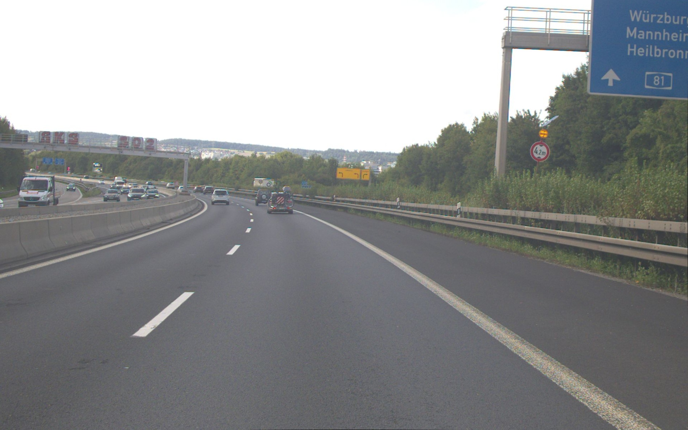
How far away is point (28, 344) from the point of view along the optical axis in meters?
12.3

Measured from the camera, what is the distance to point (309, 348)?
39.9 feet

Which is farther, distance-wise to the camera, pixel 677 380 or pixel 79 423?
pixel 677 380

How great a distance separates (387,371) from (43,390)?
2.94 meters

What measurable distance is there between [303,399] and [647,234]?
55.2ft

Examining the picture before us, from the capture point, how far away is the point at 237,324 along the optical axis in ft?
47.3

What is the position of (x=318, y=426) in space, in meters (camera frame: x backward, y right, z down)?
(-8.15, -0.16, 1.42)

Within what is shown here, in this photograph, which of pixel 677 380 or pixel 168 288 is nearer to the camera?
pixel 677 380

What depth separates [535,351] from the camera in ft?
39.5

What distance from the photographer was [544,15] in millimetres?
47832

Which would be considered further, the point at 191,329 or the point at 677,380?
the point at 191,329

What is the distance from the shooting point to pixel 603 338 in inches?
524

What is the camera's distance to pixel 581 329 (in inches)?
559

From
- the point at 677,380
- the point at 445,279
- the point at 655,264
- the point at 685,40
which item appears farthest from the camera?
the point at 685,40

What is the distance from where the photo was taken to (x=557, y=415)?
8.64 metres

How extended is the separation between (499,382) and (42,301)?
28.9 feet

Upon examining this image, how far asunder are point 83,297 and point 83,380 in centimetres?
767

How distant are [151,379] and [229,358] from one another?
1354 millimetres

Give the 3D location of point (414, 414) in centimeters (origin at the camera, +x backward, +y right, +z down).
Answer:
(-855, 50, 141)

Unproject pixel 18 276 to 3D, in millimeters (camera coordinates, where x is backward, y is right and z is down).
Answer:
(-21972, -5788, 1168)

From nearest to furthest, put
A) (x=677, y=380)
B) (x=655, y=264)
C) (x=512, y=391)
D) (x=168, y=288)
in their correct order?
(x=512, y=391) → (x=677, y=380) → (x=168, y=288) → (x=655, y=264)

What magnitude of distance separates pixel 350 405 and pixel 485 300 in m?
9.00

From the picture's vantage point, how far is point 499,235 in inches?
1565
